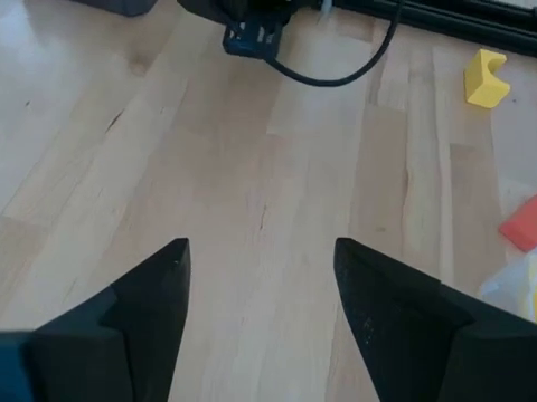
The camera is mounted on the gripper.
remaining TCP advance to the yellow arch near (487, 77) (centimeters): 33.1
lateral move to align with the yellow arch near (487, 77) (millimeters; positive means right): 278
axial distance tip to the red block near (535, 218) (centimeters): 20.9
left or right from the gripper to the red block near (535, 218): right
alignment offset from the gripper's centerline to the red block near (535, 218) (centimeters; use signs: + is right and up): 27.2, -7.6
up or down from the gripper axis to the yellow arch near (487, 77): up
